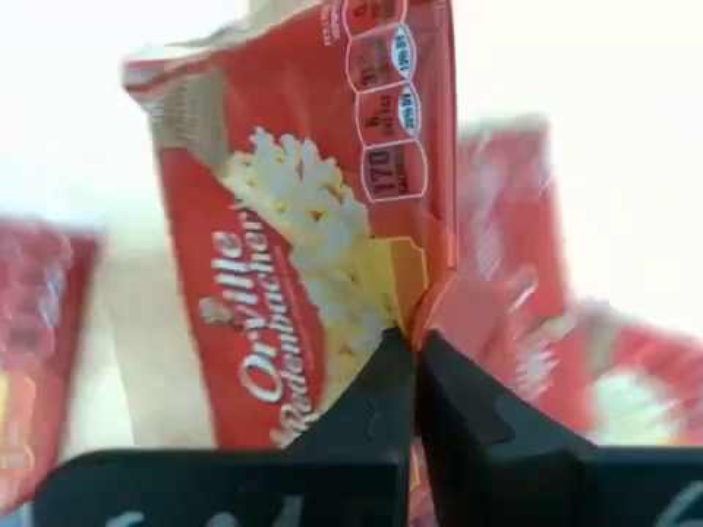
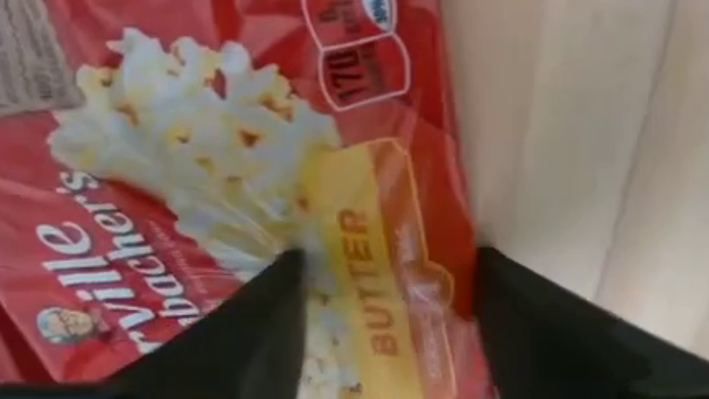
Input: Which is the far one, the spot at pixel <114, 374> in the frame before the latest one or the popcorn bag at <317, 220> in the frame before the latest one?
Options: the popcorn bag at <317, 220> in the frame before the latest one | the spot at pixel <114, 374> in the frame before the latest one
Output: the spot at pixel <114, 374> in the frame before the latest one
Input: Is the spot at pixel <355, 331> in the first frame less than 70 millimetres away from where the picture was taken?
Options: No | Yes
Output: No
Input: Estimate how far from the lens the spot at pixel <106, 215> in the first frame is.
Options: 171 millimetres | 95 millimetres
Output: 171 millimetres
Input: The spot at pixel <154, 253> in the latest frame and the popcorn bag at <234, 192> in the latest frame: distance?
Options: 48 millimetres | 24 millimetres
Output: 24 millimetres
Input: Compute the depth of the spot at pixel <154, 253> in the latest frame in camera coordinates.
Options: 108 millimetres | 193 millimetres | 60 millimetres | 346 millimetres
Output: 108 millimetres
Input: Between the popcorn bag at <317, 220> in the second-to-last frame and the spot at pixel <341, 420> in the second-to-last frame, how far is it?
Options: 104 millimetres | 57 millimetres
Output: 57 millimetres
